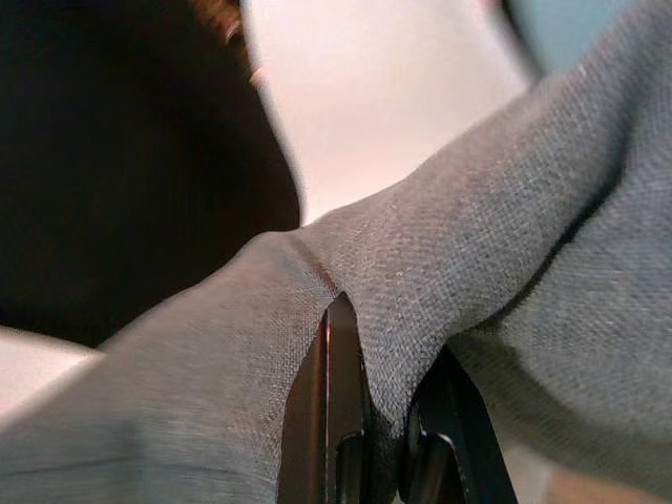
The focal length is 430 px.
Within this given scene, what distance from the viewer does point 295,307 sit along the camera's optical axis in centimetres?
12.0

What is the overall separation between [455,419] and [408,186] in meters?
0.044

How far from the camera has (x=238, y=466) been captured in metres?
0.103

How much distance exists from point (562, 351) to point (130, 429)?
0.116 m

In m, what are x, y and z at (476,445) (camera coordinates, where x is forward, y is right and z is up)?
(0.067, 0.022, -0.031)

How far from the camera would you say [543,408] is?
90mm

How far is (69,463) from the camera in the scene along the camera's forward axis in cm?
13.4

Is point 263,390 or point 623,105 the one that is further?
point 263,390

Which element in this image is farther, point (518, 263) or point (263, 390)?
point (263, 390)

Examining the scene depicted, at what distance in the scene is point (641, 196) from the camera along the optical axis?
6.5 cm

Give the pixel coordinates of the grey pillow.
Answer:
[503,198]

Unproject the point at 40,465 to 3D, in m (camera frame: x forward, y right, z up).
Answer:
(0.138, -0.096, -0.071)

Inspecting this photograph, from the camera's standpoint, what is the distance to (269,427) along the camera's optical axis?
102 millimetres

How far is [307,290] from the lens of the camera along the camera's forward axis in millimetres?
121

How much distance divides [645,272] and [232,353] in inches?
3.79

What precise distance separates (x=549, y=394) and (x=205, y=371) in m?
0.086

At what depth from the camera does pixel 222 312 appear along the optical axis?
0.429 ft
